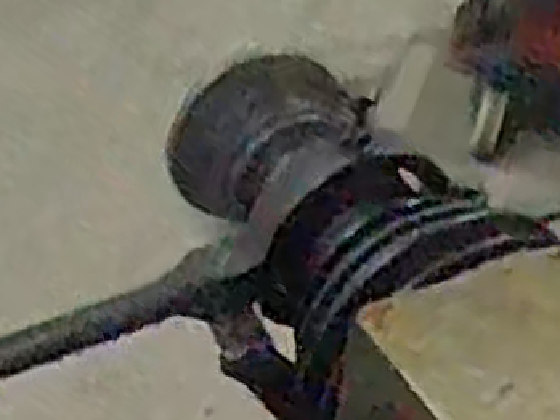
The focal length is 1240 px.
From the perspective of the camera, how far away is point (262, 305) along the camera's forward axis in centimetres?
60.8

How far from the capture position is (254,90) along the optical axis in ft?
2.167

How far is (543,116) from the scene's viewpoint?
2.471m

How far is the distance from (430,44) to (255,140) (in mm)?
1878

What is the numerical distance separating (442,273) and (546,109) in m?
2.027

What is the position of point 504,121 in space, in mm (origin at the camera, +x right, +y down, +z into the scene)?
(449, -178, 2478)

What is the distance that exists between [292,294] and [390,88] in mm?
1919

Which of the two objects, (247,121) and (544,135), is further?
(544,135)

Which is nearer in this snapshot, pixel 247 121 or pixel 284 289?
pixel 284 289

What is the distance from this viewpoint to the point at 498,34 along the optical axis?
244.1 cm

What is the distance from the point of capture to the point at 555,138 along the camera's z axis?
248.3cm

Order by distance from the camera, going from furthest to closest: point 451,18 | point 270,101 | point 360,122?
point 451,18
point 270,101
point 360,122

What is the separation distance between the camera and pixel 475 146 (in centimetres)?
246.7

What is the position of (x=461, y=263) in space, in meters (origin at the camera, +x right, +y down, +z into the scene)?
(0.075, 0.022, 0.509)

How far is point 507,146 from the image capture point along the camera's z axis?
8.216ft

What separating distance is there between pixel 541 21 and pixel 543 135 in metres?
0.226

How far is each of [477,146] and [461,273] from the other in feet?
6.546

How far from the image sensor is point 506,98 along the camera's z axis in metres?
2.473

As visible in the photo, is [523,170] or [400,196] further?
[523,170]

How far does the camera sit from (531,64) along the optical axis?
2460 mm

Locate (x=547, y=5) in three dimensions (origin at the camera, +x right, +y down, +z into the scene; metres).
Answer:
(0.529, -0.404, 2.450)

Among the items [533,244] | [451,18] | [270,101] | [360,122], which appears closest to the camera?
[533,244]

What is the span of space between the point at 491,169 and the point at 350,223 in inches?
76.79
